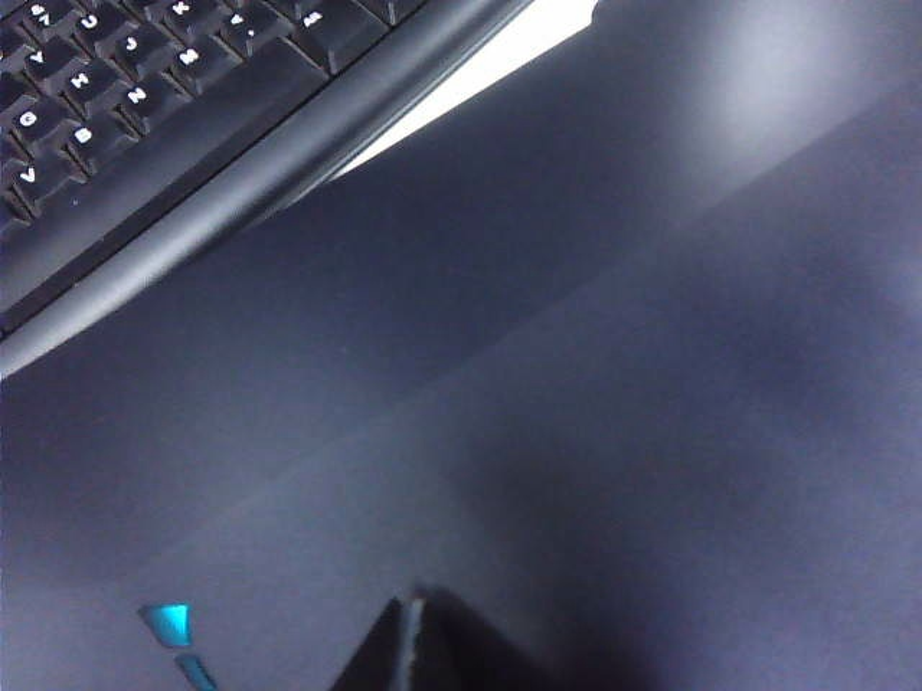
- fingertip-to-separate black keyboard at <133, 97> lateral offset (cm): 8.9 to the left
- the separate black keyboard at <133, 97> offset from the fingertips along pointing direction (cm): 13.3
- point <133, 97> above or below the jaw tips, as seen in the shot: above
